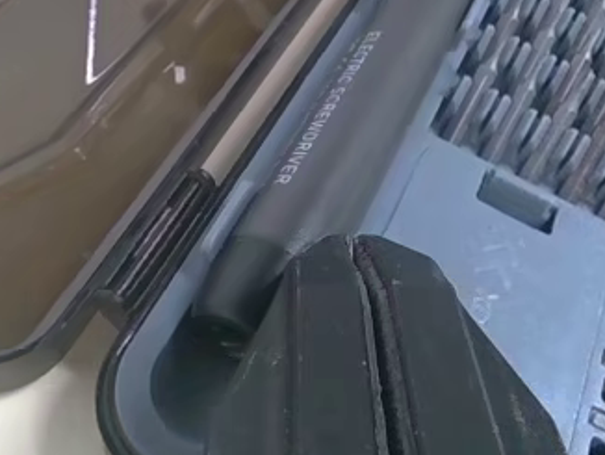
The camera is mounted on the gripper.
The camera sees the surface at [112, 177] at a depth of 5 in.
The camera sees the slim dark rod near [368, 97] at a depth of 5 in.
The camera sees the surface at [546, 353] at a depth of 5 in.
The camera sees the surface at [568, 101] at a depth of 6 in.
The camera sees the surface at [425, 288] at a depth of 3 in.
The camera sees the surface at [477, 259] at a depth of 5 in.
